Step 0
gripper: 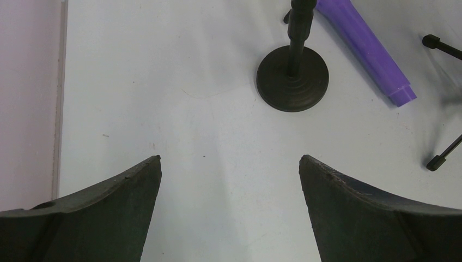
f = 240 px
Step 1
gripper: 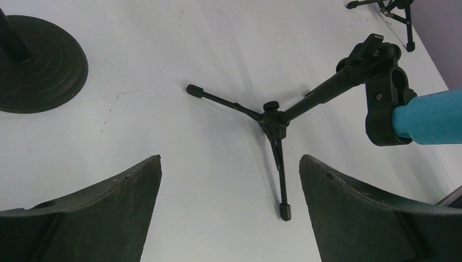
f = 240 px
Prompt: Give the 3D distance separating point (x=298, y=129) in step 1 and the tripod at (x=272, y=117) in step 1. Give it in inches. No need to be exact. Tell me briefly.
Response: ~3 in

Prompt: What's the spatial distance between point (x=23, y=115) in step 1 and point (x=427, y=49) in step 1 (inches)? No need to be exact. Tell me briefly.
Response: roughly 35 in

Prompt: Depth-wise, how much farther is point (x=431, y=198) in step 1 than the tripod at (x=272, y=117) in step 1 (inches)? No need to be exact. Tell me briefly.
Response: 5 in farther.

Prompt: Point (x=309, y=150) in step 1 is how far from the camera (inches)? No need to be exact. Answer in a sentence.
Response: It's about 14 in away.

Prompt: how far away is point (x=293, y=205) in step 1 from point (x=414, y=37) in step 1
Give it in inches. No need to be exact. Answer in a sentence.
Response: The distance is about 23 in.

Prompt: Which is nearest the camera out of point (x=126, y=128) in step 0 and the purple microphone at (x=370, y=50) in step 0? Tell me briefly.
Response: Looks like the purple microphone at (x=370, y=50) in step 0.

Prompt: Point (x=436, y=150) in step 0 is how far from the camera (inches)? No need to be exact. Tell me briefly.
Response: 12 in.

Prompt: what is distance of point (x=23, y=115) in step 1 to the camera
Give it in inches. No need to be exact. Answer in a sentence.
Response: It's about 9 in away.

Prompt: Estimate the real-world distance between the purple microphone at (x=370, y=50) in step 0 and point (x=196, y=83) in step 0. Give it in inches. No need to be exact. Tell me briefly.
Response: Straight line: 11 in.

